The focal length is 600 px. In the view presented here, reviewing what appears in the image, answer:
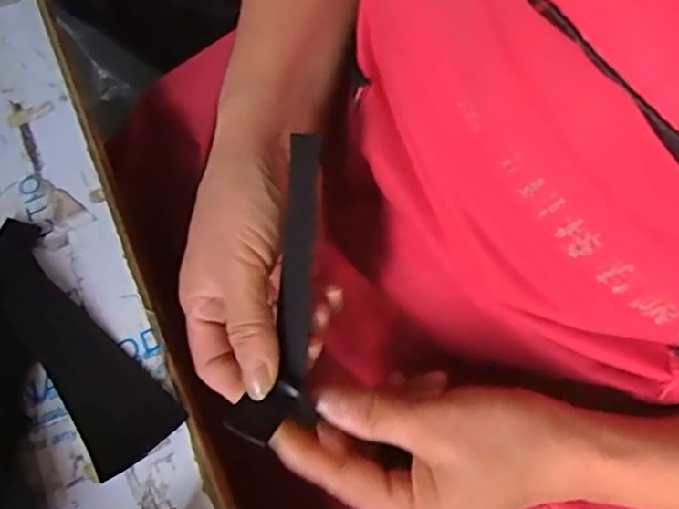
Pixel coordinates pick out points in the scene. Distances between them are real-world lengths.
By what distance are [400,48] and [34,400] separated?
0.257 m

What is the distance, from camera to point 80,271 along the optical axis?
339 mm

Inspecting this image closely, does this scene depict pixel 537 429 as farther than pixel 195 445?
No

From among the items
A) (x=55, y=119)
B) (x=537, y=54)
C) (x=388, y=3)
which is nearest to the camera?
(x=537, y=54)

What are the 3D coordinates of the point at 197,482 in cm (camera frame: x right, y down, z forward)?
(-7.0, 11.3, 30.0)

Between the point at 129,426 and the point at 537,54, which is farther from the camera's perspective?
the point at 129,426

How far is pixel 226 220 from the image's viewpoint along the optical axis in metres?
0.275

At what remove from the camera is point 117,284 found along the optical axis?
13.21 inches

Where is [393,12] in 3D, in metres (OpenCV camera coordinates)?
(0.025, -0.113, 0.283)

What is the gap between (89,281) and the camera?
337 mm

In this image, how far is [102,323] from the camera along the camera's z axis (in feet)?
1.079

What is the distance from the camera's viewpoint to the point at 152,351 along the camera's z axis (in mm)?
322

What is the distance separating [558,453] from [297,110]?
0.200 m

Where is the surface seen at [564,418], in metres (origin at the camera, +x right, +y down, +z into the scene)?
(0.099, 0.072, 0.266)

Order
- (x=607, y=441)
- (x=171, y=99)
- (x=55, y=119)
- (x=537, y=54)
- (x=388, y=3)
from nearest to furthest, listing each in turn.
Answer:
1. (x=537, y=54)
2. (x=607, y=441)
3. (x=388, y=3)
4. (x=55, y=119)
5. (x=171, y=99)

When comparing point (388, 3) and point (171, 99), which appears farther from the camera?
point (171, 99)

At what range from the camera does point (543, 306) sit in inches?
10.62

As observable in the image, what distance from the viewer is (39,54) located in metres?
0.386

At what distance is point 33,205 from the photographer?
353 millimetres

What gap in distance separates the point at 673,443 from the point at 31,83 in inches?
15.93

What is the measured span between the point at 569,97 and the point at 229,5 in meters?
0.671

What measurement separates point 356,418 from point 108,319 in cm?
14.8

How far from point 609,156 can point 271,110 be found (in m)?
0.155
